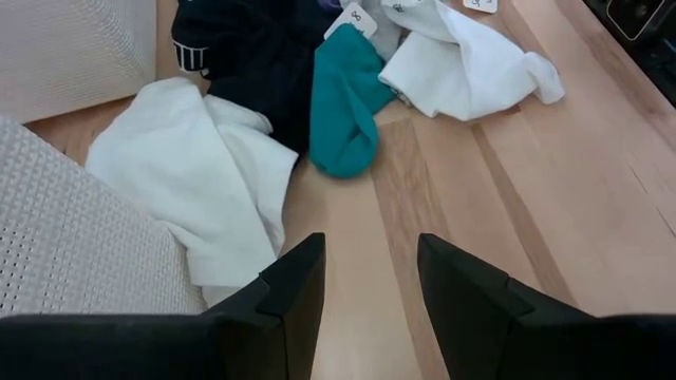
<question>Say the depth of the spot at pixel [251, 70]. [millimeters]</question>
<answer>313</answer>
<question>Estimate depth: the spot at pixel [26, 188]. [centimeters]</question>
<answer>14.9</answer>
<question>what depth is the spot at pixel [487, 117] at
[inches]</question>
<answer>11.2</answer>
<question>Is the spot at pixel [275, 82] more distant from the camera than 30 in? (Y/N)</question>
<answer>N</answer>
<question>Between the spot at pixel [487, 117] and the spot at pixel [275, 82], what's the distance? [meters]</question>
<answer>0.186</answer>
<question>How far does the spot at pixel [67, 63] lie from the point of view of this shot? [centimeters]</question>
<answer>34.7</answer>
